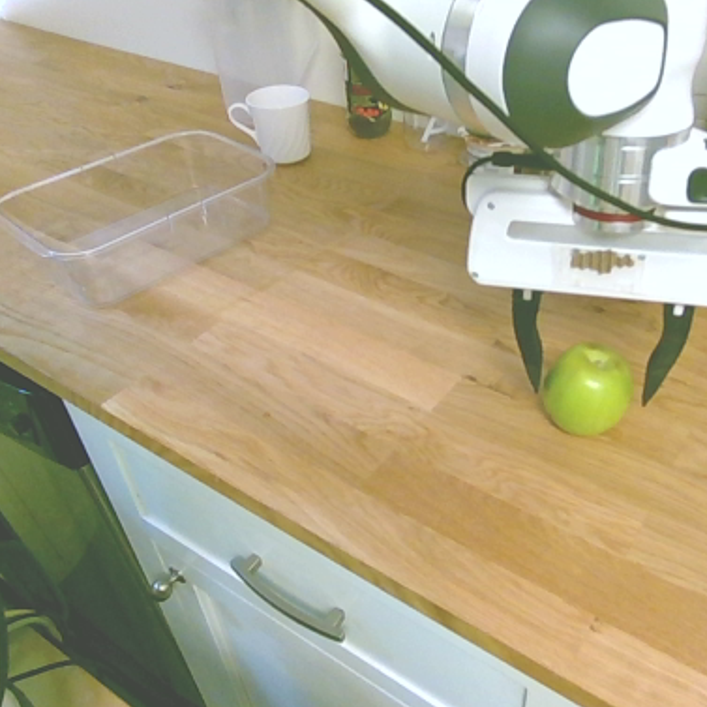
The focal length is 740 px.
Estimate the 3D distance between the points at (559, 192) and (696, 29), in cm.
12.5
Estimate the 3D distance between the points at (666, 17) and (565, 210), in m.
0.150
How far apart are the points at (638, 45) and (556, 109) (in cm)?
5.5
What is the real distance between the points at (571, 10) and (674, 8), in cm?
8.9
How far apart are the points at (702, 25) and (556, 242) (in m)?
0.163
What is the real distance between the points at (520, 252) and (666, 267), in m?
0.101
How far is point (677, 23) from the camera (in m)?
0.403
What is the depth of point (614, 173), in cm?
45.0
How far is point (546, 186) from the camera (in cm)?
50.0
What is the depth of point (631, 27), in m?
0.359
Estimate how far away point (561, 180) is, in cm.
47.9
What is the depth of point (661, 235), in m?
0.494
